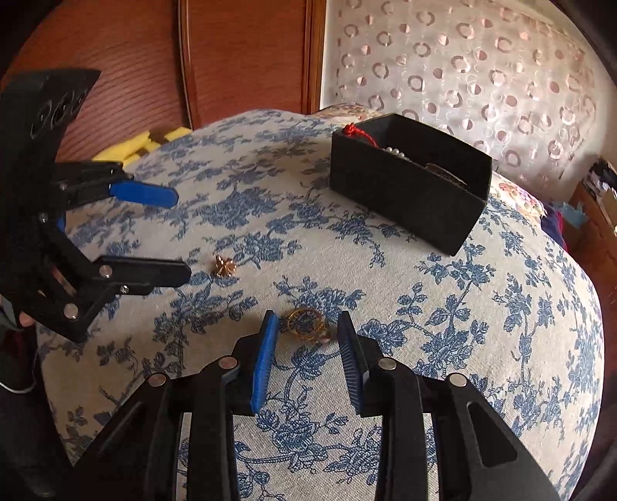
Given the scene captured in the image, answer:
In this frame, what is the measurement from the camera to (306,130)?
0.312m

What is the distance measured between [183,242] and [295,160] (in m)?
0.152

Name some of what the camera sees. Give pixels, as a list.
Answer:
- wooden headboard (239, 58)
- red cord (357, 132)
- gold ring (307, 326)

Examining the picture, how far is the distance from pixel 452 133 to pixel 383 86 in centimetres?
70.2

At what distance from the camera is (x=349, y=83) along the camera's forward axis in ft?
5.591

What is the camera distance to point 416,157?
241 millimetres

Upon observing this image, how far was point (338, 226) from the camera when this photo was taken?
0.593 ft

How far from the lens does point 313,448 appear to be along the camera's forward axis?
0.087 metres

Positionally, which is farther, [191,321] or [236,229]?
[236,229]

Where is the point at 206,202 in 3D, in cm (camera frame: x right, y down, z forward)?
(-9.2, -5.3, 20.0)

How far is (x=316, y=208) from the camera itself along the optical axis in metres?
0.194

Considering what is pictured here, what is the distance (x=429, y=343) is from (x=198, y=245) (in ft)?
0.563

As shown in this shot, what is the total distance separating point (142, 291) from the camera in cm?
10.0

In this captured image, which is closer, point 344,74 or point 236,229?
point 236,229

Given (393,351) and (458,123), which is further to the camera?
(458,123)

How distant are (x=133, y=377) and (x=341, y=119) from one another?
1.277 m

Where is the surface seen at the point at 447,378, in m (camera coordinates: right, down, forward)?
(0.048, 0.041, 0.064)

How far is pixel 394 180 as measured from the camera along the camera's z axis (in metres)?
0.159
